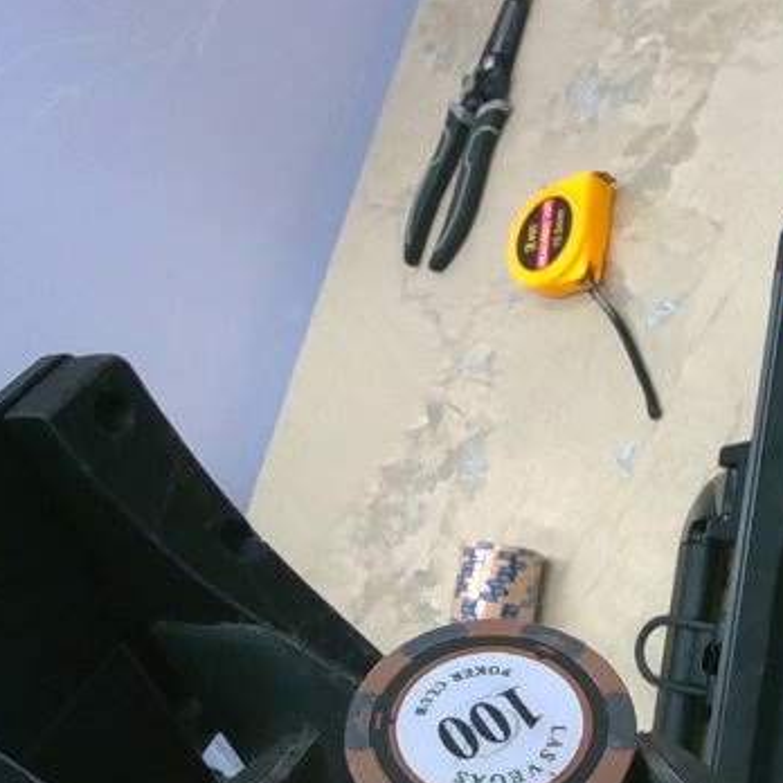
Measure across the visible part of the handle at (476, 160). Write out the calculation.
Physical size ≈ 10.3 cm
Edge pixels: (442, 268), (496, 99)
Apparent size = sqrt((496 - 442)^2 + (268 - 99)^2) = 177 px
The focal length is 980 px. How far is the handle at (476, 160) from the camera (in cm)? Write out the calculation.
Depth = focal length * physical size / apparent size = 980 * 10.3 / 177 = 57.0 cm
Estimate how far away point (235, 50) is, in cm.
64.2
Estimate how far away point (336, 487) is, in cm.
63.7
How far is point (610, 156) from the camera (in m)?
0.504
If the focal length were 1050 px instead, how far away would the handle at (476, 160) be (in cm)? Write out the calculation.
Depth = focal length * physical size / apparent size = 1050 * 10.3 / 177 = 61.1 cm
